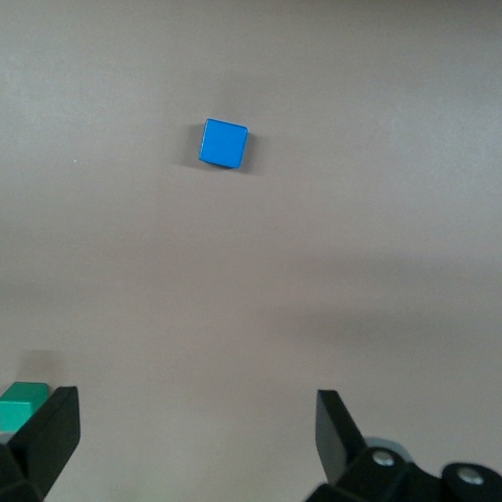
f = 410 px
### which of the blue cube at pixel (x=223, y=143) and the green cube at pixel (x=21, y=406) does the camera see from farther away
green cube

### dist the green cube at pixel (x=21, y=406) to the blue cube at pixel (x=223, y=143), in centimeters? Leave out the unit.
44

### Before the grasp: does the blue cube at pixel (x=223, y=143) fit within a 2.1 centimetres grip aperture?
no

